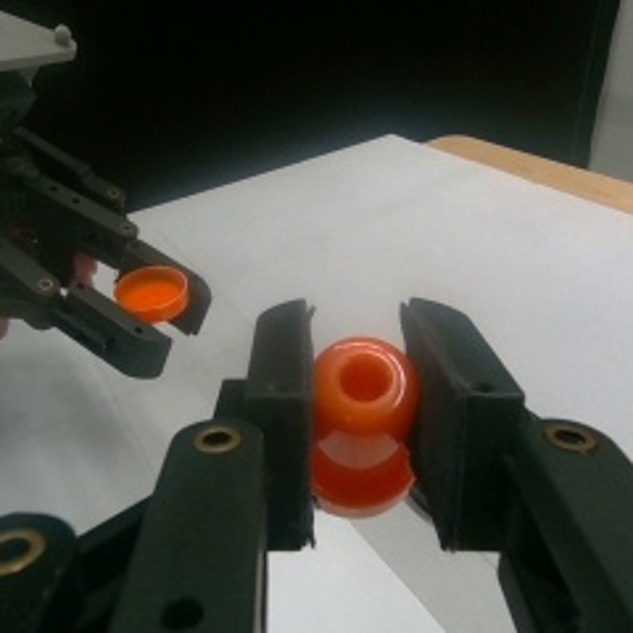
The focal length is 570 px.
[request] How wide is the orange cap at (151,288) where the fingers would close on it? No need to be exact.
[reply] About 0.03m
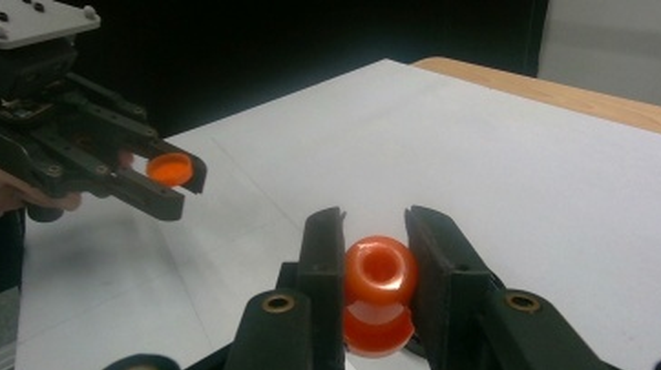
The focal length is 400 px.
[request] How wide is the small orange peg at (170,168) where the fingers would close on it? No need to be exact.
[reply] About 0.03m
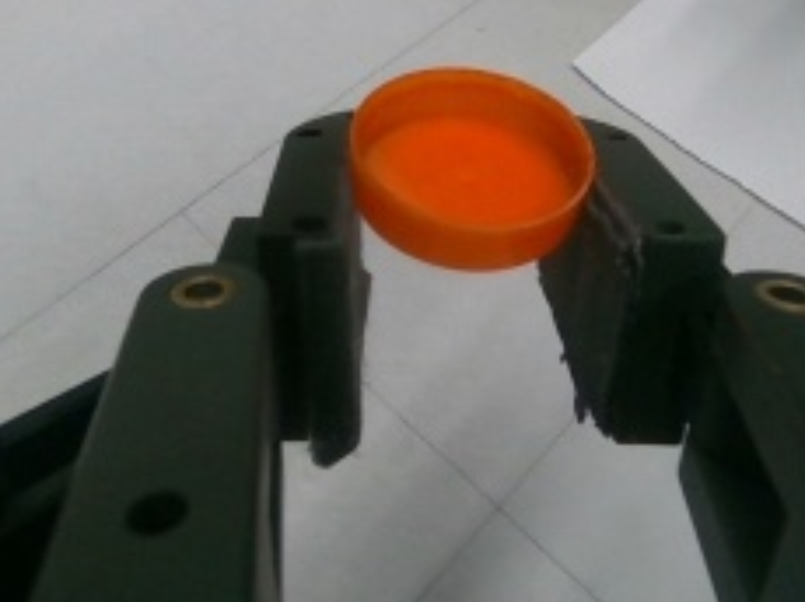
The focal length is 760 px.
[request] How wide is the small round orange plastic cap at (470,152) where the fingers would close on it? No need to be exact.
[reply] About 0.03m
